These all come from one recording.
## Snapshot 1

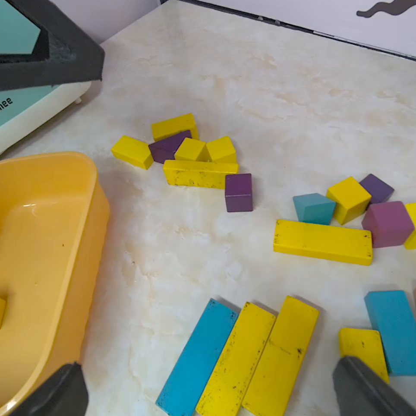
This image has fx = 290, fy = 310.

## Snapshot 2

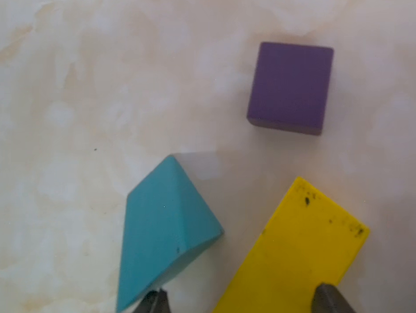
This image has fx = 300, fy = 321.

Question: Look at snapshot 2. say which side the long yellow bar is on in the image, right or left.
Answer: right

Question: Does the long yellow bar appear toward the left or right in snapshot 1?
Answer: right

